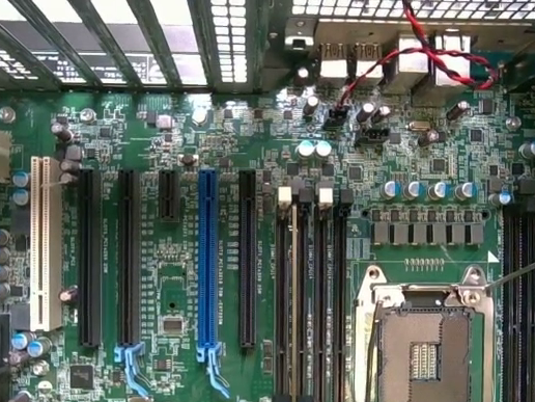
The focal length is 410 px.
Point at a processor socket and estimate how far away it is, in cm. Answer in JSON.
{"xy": [425, 358], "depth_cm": 22.0}
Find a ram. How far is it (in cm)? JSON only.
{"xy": [293, 312], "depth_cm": 21.3}
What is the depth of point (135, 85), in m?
0.210
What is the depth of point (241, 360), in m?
0.218
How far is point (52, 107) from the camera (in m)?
0.213
